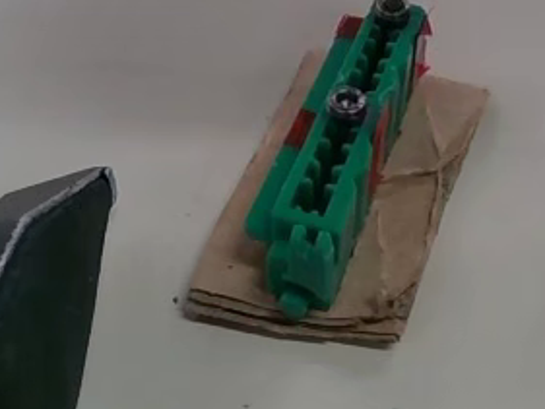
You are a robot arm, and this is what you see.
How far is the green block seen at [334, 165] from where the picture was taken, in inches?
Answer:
3.9 inches
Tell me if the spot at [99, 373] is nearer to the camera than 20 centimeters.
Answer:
Yes
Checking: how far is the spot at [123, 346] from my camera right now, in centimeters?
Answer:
10.1 centimeters
